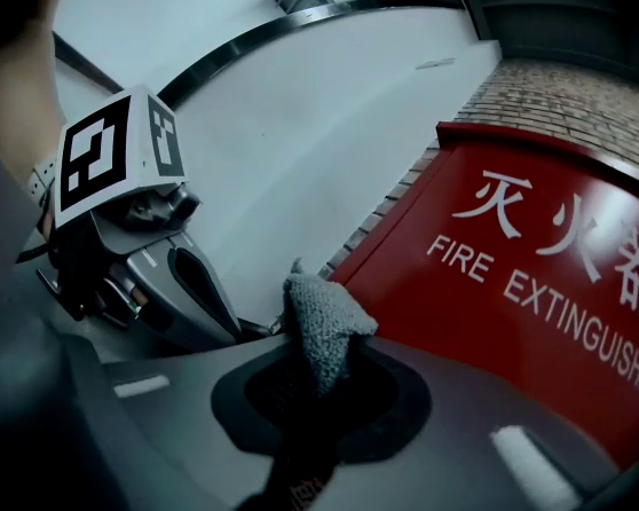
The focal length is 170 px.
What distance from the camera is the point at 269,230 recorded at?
0.343 m

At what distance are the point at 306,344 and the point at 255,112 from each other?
0.506 meters

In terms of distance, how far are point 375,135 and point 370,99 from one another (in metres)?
0.192

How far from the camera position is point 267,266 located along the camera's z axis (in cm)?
36.3

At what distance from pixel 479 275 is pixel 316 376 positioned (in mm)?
105

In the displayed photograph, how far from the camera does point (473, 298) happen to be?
74 mm

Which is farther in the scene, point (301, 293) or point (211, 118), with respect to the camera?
point (211, 118)

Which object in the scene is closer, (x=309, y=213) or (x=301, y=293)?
(x=301, y=293)

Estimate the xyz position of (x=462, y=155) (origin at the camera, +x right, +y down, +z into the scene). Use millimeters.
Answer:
(137, -95, 122)

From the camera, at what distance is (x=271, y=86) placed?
1.070 ft

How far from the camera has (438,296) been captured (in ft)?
0.283

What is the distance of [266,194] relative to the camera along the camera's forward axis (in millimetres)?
446

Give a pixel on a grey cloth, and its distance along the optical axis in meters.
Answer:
[322,325], 0.085 meters

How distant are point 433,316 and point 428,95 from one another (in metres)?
0.762

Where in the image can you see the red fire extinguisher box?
[537,291]

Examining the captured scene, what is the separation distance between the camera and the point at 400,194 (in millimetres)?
407

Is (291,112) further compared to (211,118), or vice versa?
(291,112)

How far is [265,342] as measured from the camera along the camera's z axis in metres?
0.085

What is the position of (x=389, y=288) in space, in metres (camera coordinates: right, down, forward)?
(0.045, 0.021, 0.107)
